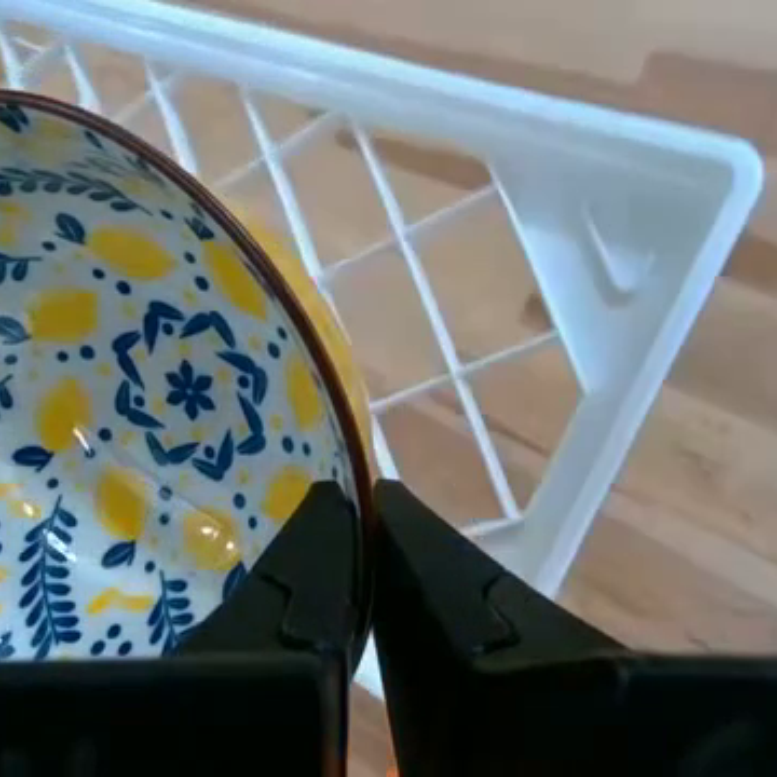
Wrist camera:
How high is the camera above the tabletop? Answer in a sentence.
The camera is 31 centimetres above the tabletop.

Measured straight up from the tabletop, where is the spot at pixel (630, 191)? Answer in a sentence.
Measured up from the tabletop, the spot at pixel (630, 191) is at 15 centimetres.

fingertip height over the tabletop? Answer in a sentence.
The tool tip's height over the tabletop is 21 centimetres.

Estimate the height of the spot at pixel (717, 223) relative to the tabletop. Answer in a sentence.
Measured up from the tabletop, the spot at pixel (717, 223) is at 16 centimetres.

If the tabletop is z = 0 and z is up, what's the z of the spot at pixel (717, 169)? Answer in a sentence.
The spot at pixel (717, 169) is 16 centimetres above the tabletop.

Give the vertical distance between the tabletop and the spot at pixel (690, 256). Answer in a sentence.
The spot at pixel (690, 256) is 15 centimetres above the tabletop.

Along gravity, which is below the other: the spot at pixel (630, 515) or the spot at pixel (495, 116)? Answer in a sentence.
The one that's lower is the spot at pixel (630, 515).

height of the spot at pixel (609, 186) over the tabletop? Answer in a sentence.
The spot at pixel (609, 186) is 15 centimetres above the tabletop.

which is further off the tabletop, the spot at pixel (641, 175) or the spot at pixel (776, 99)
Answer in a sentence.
Of the spot at pixel (641, 175) and the spot at pixel (776, 99), the spot at pixel (641, 175) is higher.

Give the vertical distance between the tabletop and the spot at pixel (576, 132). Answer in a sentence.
Measured up from the tabletop, the spot at pixel (576, 132) is at 16 centimetres.

